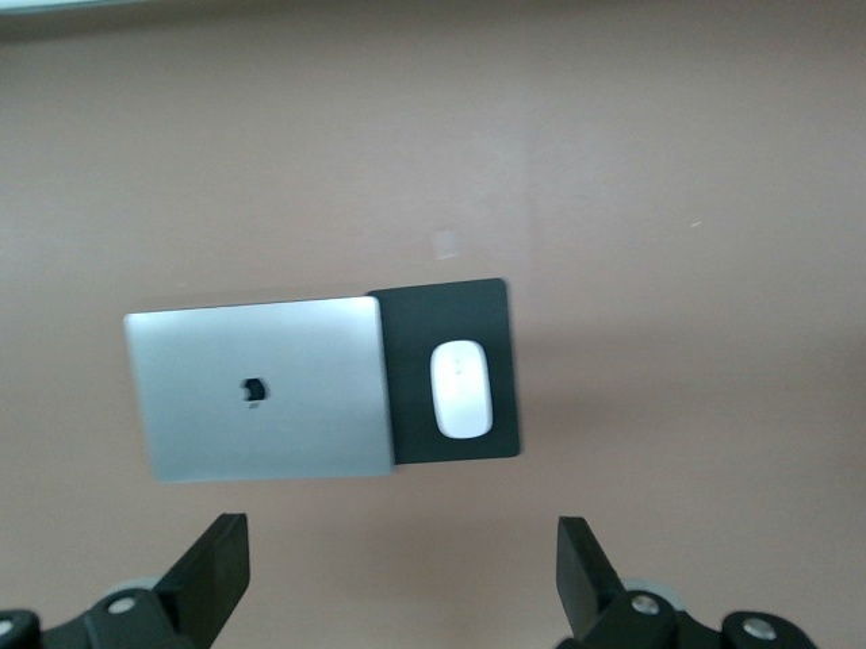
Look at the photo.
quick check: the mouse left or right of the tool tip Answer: right
